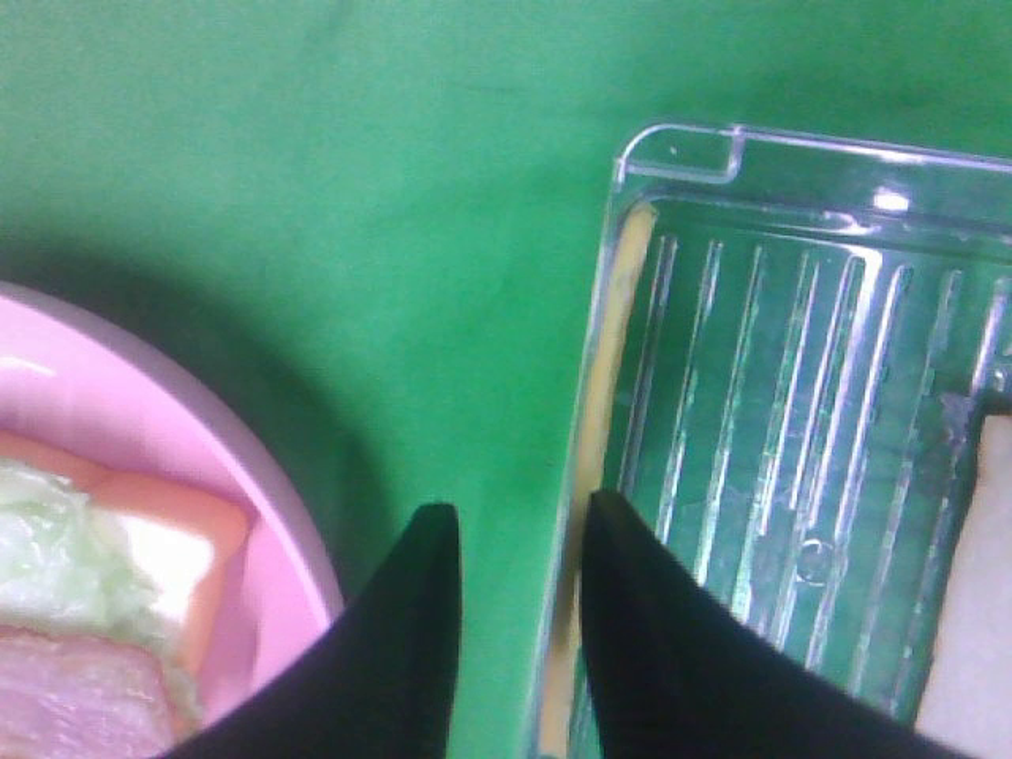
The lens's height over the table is 19.6 centimetres.
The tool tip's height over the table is 8.3 centimetres.
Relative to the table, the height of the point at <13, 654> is 3.3 centimetres.
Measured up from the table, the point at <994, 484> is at 1.9 centimetres.
